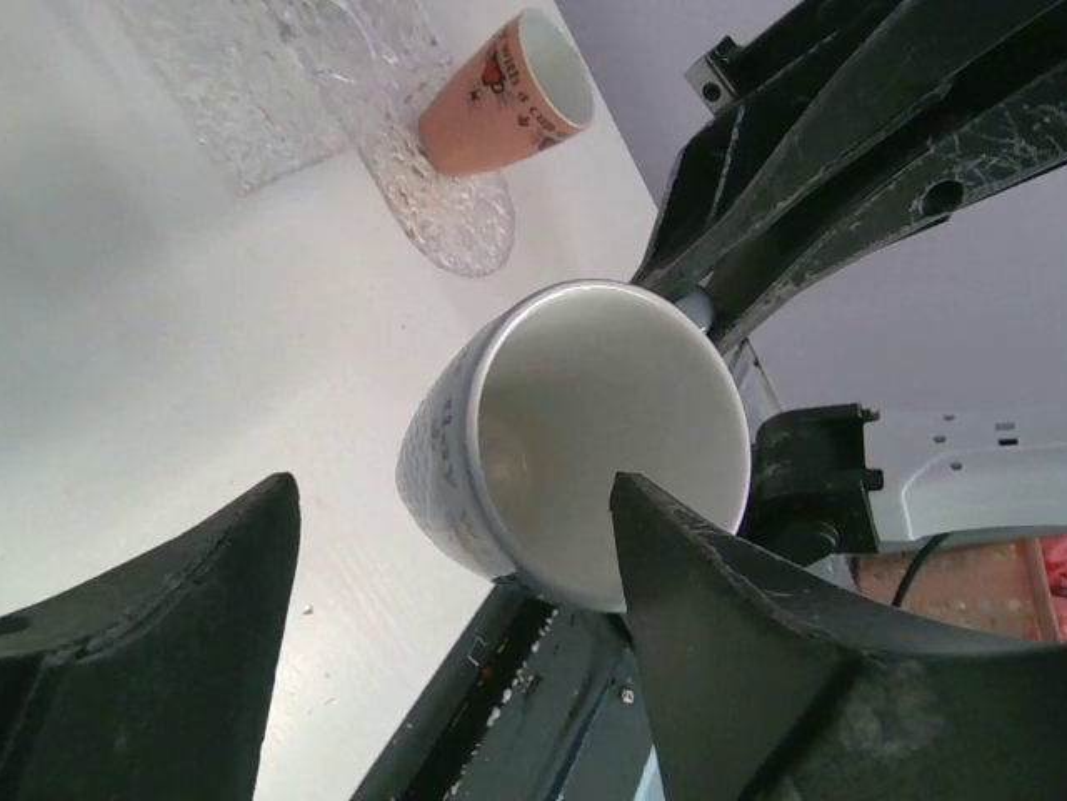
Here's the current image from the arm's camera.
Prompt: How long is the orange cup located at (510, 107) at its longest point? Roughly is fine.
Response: Around 10 centimetres.

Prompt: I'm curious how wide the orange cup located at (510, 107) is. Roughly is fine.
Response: Around 6 centimetres.

